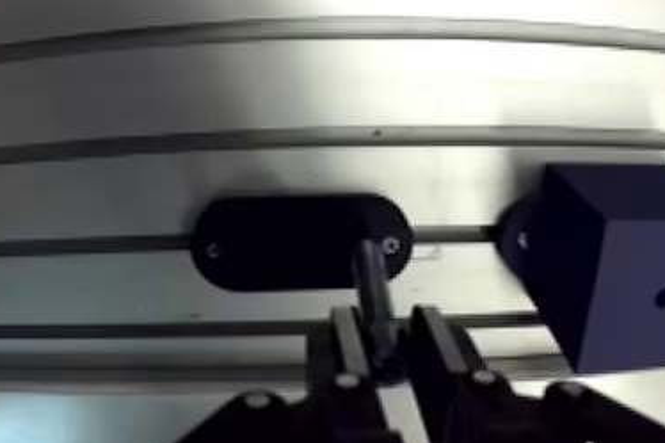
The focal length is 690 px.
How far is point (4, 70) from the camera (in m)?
0.291
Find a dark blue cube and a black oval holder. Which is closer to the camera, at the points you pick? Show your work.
Dark blue cube: pixel (632, 232), depth ≈ 24.4 cm
Black oval holder: pixel (274, 244), depth ≈ 30.6 cm
Compare the depths: 24.4 < 30.6
Answer: dark blue cube
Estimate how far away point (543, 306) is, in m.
0.308
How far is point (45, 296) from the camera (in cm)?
34.4
